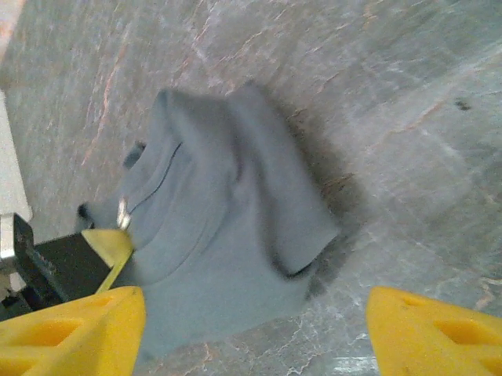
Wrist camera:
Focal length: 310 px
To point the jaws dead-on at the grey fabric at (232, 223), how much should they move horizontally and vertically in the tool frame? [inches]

Left by 0.5 inches, down by 1.1 inches

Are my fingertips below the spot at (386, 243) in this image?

Yes

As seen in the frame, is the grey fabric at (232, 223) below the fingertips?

No

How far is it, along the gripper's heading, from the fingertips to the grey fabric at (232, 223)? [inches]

3.3 inches

